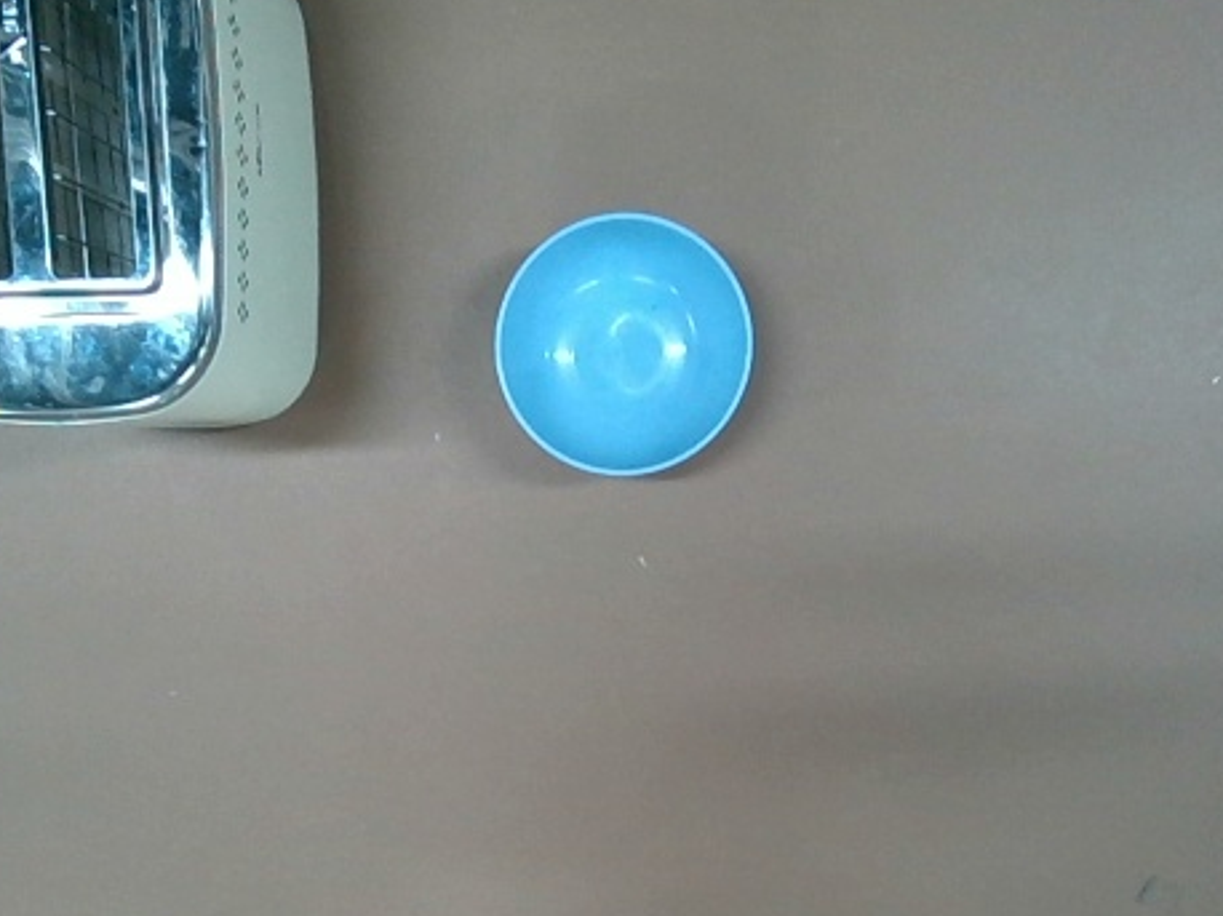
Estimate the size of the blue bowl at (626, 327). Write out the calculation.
Actual size ≈ 13.6 cm
Edge pixels: (624, 214), (624, 474)
Apparent size = 474 - 214 = 260 px
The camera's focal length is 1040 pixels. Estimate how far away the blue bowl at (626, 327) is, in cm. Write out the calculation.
Distance from the camera = focal length × actual size / apparent size = 1040 × 13.6 / 260 = 54.4 cm
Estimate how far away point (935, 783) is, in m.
0.630
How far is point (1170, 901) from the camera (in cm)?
63.8
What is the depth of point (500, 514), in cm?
61.4
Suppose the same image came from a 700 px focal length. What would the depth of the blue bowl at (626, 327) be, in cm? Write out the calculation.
Distance from the camera = focal length × actual size / apparent size = 700 × 13.6 / 260 = 36.6 cm
